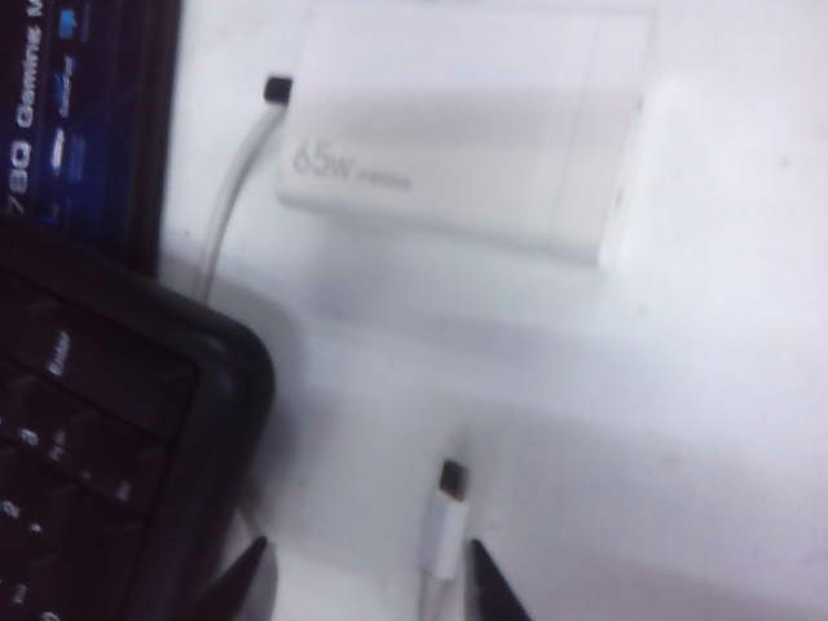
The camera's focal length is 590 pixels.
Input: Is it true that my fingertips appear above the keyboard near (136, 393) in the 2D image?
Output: no
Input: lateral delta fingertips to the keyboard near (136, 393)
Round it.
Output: 5 cm left
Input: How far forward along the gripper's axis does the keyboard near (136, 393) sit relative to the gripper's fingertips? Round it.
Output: 4 cm
